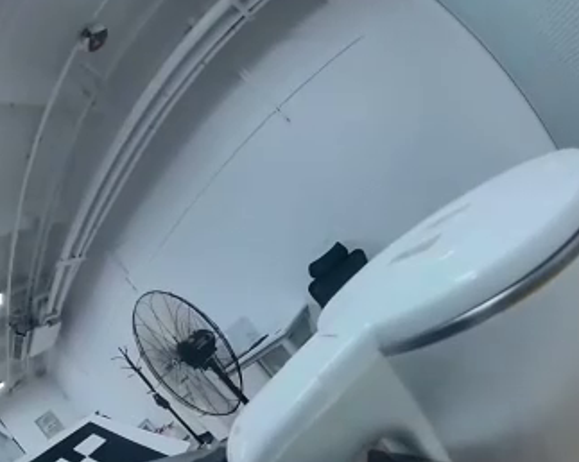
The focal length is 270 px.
Depth estimate for the point at (224, 319), please. Round it.
2.5m
Depth estimate for the point at (230, 224), please. Round it.
2.4m
Depth estimate for the point at (244, 222), please. Round it.
2.4m
Depth estimate for the point at (262, 367), please. Round it.
2.5m
Depth estimate for the point at (221, 104), please. Round it.
2.4m
Depth estimate for the point at (95, 255), please. Round it.
3.1m
